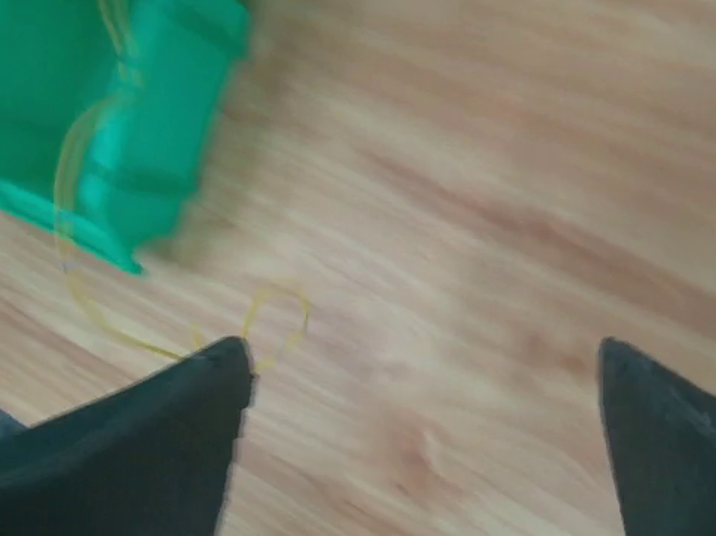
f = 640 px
What forward advance puts the fingertips level with the tray @ 0,64?
0.242 m.
The tray @ 0,64 sideways from the fingers: how far?
Left 0.248 m.
